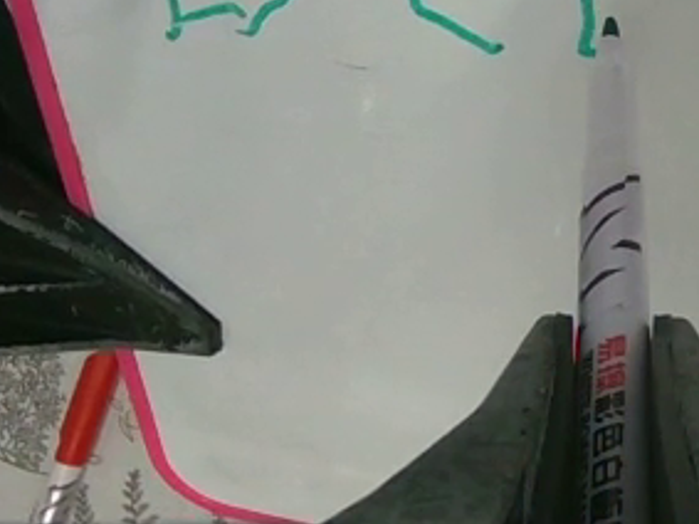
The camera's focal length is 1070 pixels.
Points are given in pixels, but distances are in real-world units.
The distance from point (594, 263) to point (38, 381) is 34 cm.
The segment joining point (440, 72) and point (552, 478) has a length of 17 cm.
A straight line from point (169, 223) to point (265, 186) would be 4 cm long.
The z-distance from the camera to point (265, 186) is 29 cm.
